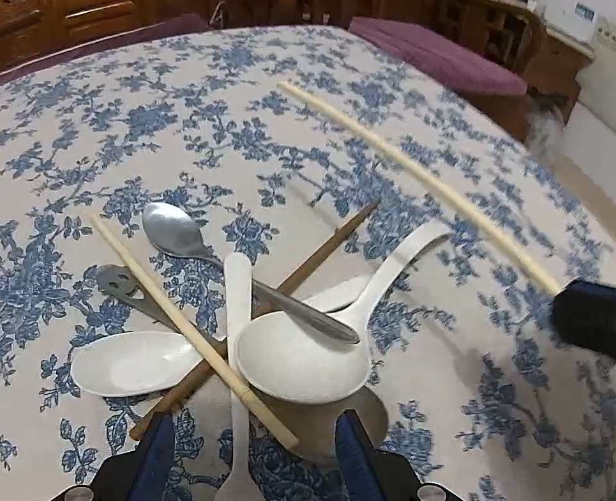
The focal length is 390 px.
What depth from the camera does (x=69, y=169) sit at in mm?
261

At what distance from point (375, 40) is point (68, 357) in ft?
3.18

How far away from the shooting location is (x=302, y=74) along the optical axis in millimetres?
423

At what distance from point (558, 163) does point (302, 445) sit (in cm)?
180.2

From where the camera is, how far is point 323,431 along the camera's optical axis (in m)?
0.14

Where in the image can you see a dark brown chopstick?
[320,258]

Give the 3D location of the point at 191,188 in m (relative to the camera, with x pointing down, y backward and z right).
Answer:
(-0.043, -0.253, -0.076)

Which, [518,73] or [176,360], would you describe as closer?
[176,360]

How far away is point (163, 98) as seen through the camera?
1.157 feet

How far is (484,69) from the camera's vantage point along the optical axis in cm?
90.6

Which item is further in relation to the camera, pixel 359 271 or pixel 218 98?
pixel 218 98

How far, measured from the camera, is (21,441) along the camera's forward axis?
0.408 ft

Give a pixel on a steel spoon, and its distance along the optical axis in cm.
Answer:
(180, 236), 21.5 cm

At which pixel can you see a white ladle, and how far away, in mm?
(300, 360), 160 mm

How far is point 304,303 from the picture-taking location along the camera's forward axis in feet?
0.63

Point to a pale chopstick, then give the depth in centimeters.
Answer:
(193, 328), 17.2 centimeters

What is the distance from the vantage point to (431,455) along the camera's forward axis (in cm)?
15.0

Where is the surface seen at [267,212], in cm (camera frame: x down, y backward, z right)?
(-2.4, -24.3, -2.5)

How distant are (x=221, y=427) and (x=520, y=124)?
4.086 ft

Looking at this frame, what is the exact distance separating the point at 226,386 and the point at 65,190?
0.636 feet

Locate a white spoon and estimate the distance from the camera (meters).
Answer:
(129, 363), 0.148 meters

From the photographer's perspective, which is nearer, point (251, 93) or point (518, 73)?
point (251, 93)
